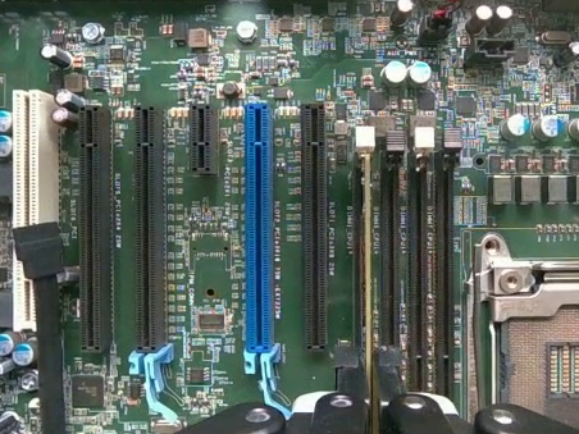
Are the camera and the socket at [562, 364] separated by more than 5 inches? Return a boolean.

true

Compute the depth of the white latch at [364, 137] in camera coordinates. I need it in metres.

about 0.170 metres

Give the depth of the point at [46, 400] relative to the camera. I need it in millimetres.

about 192 millimetres

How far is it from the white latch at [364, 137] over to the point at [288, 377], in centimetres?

about 9.5 centimetres

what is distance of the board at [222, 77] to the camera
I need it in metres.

about 0.193 metres

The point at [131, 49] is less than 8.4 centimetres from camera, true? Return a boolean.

false

